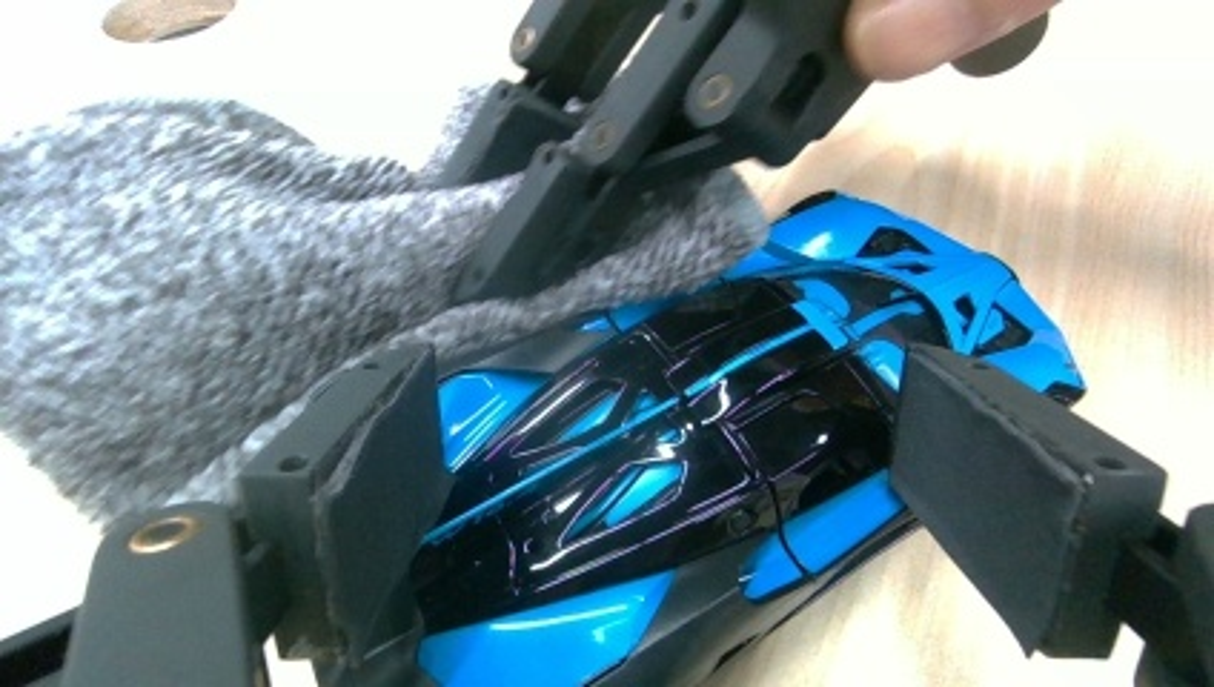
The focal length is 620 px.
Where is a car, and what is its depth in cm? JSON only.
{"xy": [671, 499], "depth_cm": 9.1}
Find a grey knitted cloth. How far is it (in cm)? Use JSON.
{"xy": [224, 256], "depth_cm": 10.2}
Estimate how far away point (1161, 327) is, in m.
0.15
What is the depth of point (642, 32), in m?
0.13
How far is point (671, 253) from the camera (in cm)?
11.6
